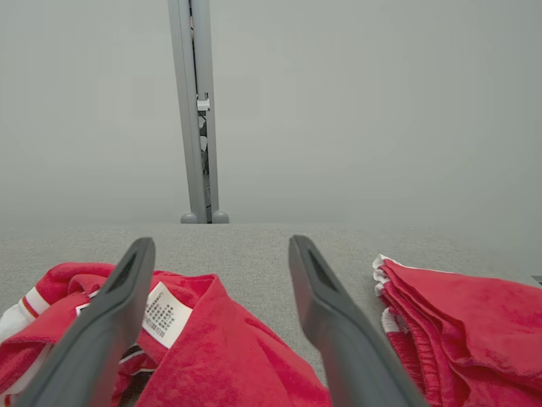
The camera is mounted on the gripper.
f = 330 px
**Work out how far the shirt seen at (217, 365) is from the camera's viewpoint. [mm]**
~174 mm.

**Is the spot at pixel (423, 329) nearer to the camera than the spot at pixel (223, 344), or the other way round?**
The spot at pixel (223, 344).

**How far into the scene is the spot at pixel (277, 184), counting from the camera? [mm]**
~749 mm.

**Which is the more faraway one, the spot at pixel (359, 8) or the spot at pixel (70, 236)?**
The spot at pixel (359, 8).

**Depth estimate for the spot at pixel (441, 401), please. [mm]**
~214 mm.

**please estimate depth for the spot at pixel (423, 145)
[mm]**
~729 mm.

